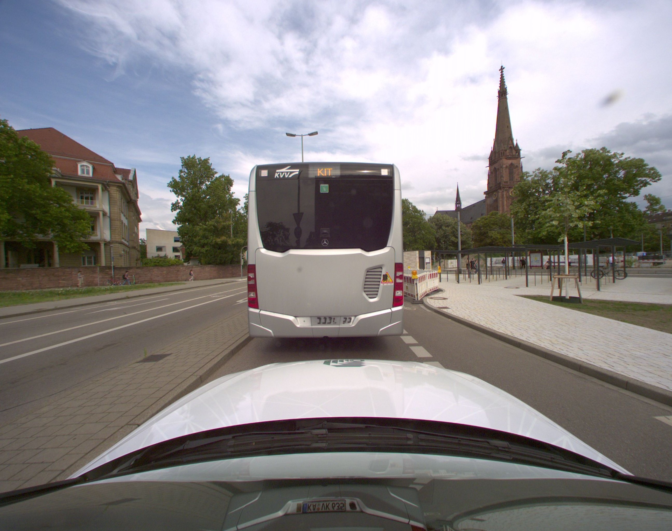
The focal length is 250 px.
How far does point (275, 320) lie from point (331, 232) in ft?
5.27

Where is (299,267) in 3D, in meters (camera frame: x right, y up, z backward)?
(-0.64, -0.05, -3.93)

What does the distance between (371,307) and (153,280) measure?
38.0 meters

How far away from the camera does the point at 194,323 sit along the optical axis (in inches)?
282

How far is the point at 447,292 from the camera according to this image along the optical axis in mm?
12351

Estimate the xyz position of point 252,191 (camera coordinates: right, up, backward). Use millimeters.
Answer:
(-1401, 1138, -3982)

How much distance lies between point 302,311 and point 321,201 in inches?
67.6

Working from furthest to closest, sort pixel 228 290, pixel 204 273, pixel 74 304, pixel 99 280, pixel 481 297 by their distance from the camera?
pixel 204 273
pixel 99 280
pixel 228 290
pixel 74 304
pixel 481 297

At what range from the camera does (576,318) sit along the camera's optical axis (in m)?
6.47

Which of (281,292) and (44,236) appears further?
(44,236)

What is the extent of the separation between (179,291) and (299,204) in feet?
73.5

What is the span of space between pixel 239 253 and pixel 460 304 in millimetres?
45907

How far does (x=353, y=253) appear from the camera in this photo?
3903 millimetres

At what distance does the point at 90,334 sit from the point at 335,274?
24.1ft

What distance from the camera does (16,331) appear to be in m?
7.83

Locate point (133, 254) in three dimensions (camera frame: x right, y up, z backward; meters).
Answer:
(-40.65, 1.87, -49.40)

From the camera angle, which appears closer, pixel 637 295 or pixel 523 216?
pixel 637 295

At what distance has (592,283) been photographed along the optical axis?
1504 centimetres

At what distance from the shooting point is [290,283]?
3.92 metres

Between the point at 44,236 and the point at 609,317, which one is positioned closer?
the point at 609,317

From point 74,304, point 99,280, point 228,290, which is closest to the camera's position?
point 74,304

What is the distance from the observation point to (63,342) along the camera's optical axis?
19.6 ft

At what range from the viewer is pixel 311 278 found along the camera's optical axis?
392 cm
